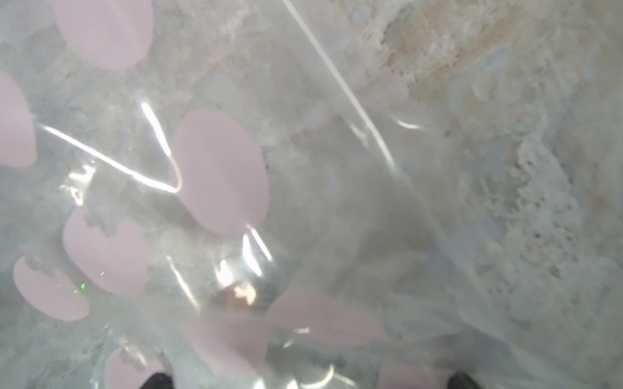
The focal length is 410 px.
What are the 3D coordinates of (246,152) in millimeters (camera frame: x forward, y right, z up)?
(113, -18, 11)

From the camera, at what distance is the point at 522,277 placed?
96mm

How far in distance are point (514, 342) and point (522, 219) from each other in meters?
0.028

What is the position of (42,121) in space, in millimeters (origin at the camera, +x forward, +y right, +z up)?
(127, -84, 22)

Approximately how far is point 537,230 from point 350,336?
0.053 m

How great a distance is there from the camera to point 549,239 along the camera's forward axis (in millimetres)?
93

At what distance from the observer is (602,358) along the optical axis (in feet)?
0.307

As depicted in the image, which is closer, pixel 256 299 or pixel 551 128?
pixel 551 128

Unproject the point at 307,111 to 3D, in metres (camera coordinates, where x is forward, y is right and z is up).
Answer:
(0.106, -0.001, 0.021)

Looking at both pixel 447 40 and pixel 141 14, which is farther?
pixel 141 14

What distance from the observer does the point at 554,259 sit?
9.4 centimetres

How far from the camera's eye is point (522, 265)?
3.77 inches

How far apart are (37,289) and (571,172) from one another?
164mm

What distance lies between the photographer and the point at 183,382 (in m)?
0.130

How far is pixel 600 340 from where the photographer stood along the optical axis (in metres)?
0.093

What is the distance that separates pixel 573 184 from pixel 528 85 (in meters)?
0.023

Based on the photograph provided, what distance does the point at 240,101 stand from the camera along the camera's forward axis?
0.365ft

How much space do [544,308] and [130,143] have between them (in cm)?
11.8

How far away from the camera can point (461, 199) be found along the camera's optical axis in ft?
0.322

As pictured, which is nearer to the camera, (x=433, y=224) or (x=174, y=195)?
(x=433, y=224)
